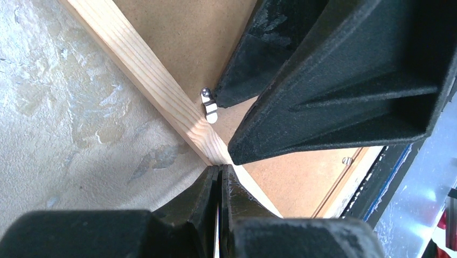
How much more must the gripper move forward for its fingers to be level with the small metal clip at pixel x=208, y=101? -> about 1.1 in
Can you tell how far the wooden strip at pixel x=100, y=17 is from the camera? -> about 3.7 in
what's the side-to-side gap from the fingers to the wooden strip at pixel x=100, y=17 -> left by 1.8 in
